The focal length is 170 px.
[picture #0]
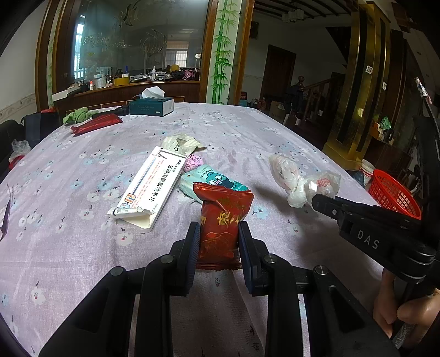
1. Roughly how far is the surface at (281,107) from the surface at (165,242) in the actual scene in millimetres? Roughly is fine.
3797 millimetres.
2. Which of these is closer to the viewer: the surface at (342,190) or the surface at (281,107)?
The surface at (342,190).
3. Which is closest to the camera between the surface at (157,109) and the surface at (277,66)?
The surface at (157,109).
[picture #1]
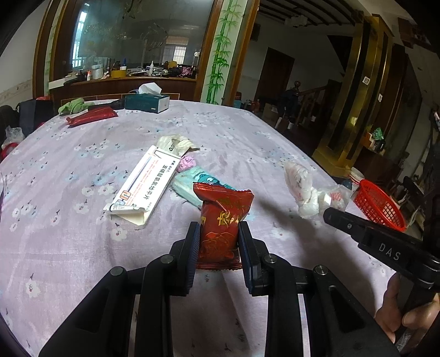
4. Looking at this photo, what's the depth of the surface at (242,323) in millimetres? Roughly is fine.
105 millimetres.
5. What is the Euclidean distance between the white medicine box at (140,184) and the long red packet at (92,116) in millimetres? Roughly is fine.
396 millimetres.
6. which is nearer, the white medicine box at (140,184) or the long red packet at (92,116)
The white medicine box.
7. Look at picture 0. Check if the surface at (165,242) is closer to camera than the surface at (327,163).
Yes.
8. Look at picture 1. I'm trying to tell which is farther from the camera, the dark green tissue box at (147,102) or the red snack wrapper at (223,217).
The dark green tissue box.
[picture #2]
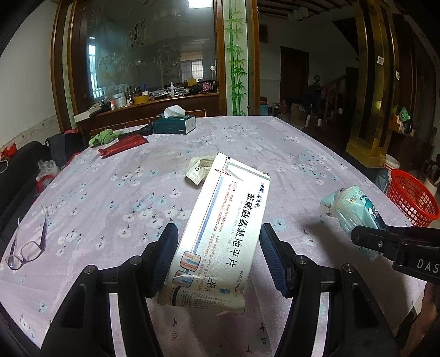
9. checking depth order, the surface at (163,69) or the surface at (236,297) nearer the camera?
The surface at (236,297).
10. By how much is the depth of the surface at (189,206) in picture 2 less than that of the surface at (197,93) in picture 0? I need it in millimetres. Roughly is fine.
794 millimetres.
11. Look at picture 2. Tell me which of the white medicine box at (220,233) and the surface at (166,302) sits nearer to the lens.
The surface at (166,302).
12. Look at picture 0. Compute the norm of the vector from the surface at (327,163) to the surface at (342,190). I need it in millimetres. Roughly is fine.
108 millimetres.
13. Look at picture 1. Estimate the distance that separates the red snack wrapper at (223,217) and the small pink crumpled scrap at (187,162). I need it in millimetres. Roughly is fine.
165 millimetres.
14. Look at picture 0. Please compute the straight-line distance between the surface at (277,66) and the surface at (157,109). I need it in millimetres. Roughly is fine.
4959 millimetres.
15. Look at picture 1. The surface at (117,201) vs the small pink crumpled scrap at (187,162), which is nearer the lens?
The surface at (117,201).
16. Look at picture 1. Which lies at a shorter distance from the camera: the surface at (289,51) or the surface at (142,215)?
The surface at (142,215).
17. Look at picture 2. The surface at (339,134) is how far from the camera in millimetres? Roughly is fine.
2195 millimetres.
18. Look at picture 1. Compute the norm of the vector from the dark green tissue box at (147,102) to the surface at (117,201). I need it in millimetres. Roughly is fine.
445 millimetres.
